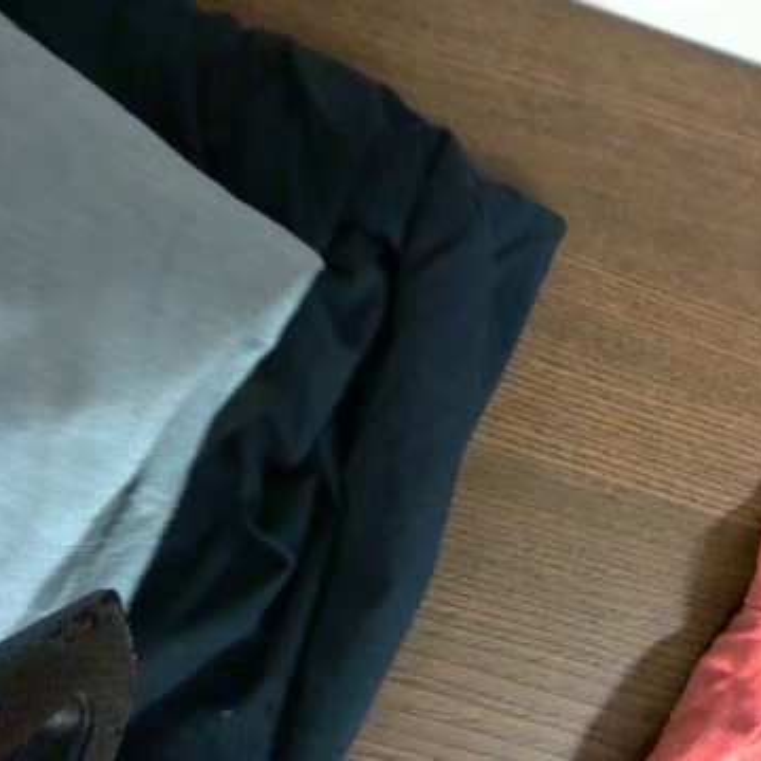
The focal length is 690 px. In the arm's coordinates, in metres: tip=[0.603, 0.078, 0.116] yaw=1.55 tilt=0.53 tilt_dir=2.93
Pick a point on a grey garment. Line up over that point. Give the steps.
Grey garment: at (47, 294)
Where the gripper would land: (430, 532)
Offset right in the image ~ -0.076 m
Offset up in the image ~ 0.052 m
Image right, in the arm's axes = (cos(yaw), sin(yaw)) = (cos(1.55), sin(1.55)) = (0.021, 1.000)
Image up, in the arm's axes = (-sin(yaw), cos(yaw)) = (-1.000, 0.021)
Move = offset right * image right + offset up * image up = -0.076 * (0.021, 1.000) + 0.052 * (-1.000, 0.021) = (-0.054, -0.075) m
Goal = tip + move = (0.603, 0.078) + (-0.054, -0.075) = (0.549, 0.003) m
Distance to move = sqrt((-0.054)**2 + (-0.075)**2) = 0.092 m
Lined up before moving (within 0.02 m)? 0.092 >= 0.02, so no
